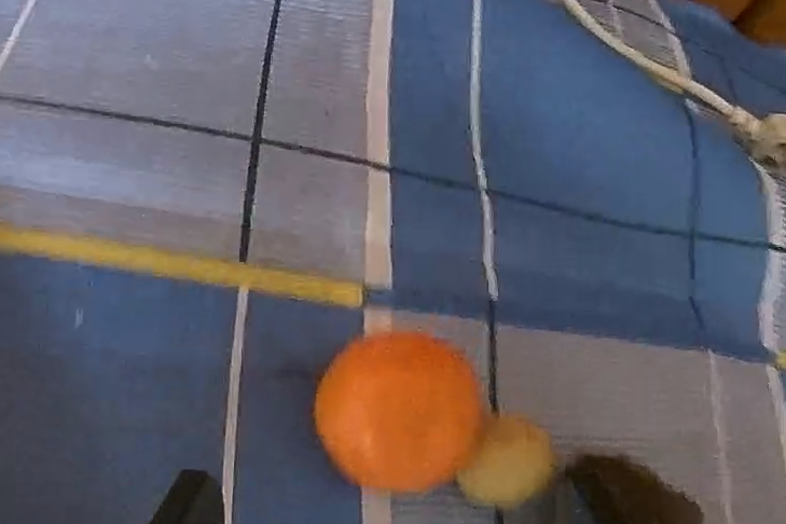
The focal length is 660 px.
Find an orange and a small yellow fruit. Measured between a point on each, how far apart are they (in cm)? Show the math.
Orange: pixel (398, 410), depth ≈ 15.0 cm
Small yellow fruit: pixel (506, 458), depth ≈ 16.9 cm
Gap across the image ≈ 3.3 cm
Depth gap = 16.9 - 15.0 = 1.9 cm
Distance = √(gap across the image² + depth gap²) = √(3.3² + 1.9²) = 3.8 cm
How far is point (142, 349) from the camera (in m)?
0.17
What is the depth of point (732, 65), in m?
0.34
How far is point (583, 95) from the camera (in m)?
0.25
